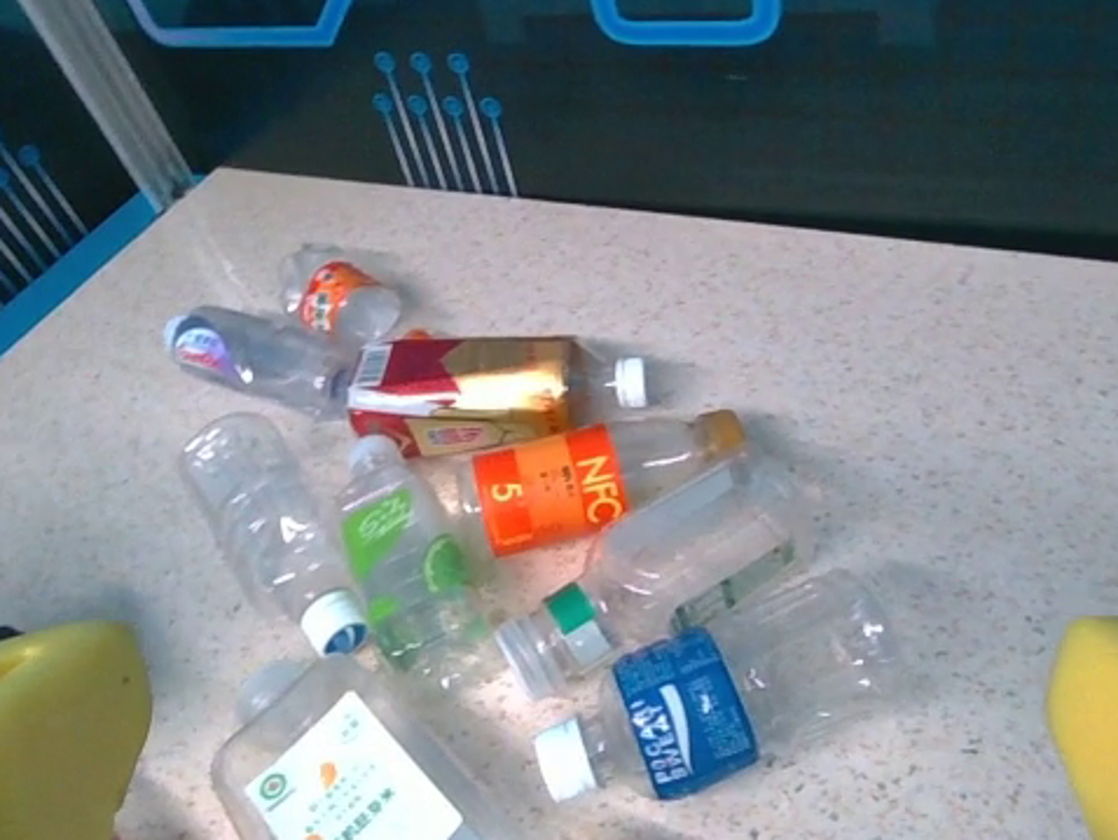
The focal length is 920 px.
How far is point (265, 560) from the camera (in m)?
0.494
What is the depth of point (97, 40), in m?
0.876
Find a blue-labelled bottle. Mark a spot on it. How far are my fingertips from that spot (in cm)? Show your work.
Where the fingertips would meet: at (594, 665), depth ≈ 9.3 cm
Blue-labelled bottle: at (742, 689), depth ≈ 37.8 cm
Ahead = object depth − fingertip depth = 37.8 − 9.3 = 28.5 cm
Right of the fingertips ≈ 6.5 cm
Down from the fingertips ≈ 11.6 cm
Straight-line distance = √(ahead² + right² + down²) = √(28.5² + 6.5² + 11.6²) = 31.4 cm
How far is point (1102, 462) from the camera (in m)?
0.487
